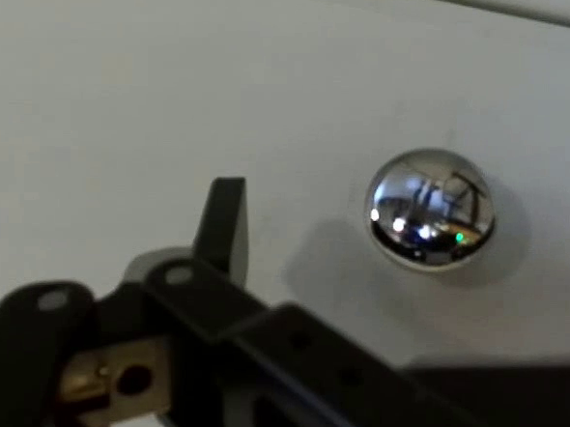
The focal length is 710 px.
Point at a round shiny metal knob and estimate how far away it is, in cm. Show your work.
Pixel: (429, 195)
Endpoints: (366, 210), (494, 210)
Apparent span = 494 - 366 = 128 px
True span: about 3.0 cm
Depth = focal length * true span / apparent span = 710 * 3.0 / 128 = 16.6 cm
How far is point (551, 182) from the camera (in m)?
0.184
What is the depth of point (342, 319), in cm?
17.5
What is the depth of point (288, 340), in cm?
9.1
